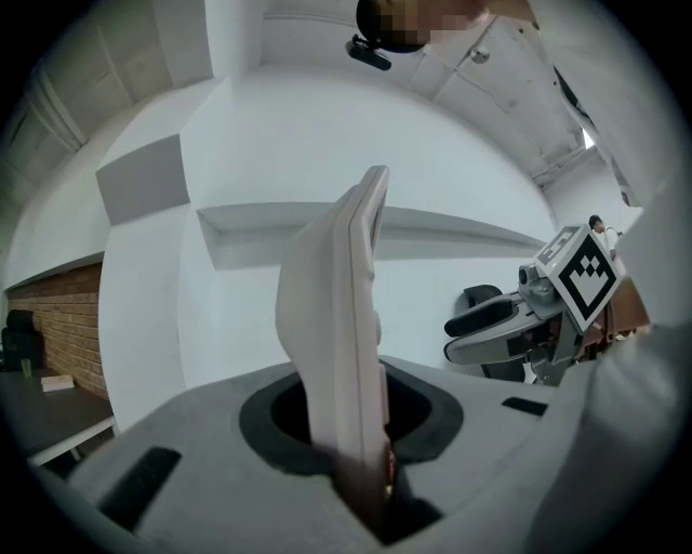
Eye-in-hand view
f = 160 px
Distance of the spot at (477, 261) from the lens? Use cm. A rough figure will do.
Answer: 82 cm
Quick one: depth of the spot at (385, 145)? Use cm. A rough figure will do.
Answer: 60 cm
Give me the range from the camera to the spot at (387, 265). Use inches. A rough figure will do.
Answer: 26 in
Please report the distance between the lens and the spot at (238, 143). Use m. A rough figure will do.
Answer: 0.45 m
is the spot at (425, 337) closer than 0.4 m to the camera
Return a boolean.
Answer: false
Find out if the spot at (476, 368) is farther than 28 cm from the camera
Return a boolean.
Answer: true
